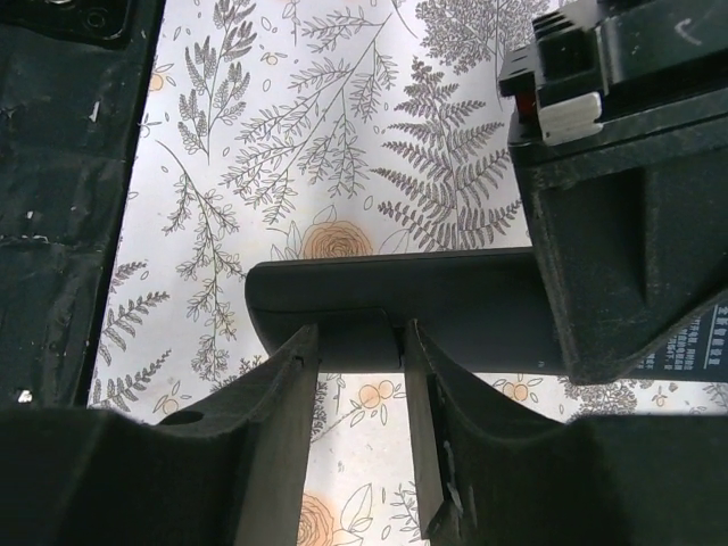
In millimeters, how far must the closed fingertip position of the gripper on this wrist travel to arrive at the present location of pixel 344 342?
9

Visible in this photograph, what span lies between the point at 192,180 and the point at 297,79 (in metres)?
0.086

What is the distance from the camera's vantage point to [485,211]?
0.900 ft

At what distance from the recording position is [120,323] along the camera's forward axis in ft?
0.728

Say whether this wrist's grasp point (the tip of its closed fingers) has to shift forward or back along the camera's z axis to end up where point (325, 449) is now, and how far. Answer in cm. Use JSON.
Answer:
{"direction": "forward", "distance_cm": 8.5}

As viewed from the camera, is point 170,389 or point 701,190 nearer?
point 701,190

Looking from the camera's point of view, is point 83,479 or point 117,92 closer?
point 83,479

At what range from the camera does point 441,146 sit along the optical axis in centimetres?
27.4

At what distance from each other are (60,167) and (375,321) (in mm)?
194

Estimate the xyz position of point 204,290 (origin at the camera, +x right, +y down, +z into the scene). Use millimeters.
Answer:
(-84, 7, 233)

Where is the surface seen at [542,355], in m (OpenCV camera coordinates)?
(0.057, 0.025, 0.142)

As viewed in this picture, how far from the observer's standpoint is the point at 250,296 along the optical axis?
0.165 metres

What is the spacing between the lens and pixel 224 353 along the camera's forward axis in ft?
0.757

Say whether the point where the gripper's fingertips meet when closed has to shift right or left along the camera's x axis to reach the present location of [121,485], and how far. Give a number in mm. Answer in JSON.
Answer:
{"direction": "left", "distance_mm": 18}

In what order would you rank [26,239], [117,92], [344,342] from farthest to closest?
[117,92]
[26,239]
[344,342]

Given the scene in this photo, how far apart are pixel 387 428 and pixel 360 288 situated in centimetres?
12.1

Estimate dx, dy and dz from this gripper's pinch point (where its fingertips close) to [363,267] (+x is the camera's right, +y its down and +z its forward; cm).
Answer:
(0.1, -2.3, 0.4)

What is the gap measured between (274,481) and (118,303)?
7.34 inches

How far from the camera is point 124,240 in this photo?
228mm

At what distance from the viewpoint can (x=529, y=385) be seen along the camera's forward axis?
26.4 cm

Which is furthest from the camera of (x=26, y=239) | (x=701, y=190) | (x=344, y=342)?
(x=26, y=239)

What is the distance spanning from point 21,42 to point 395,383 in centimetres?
27.0

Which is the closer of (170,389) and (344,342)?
(344,342)

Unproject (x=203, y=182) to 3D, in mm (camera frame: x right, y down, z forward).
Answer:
(-87, -52, 241)

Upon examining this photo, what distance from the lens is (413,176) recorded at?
0.878 feet

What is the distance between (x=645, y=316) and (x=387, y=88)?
0.210 metres

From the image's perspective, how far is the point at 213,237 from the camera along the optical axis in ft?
0.780
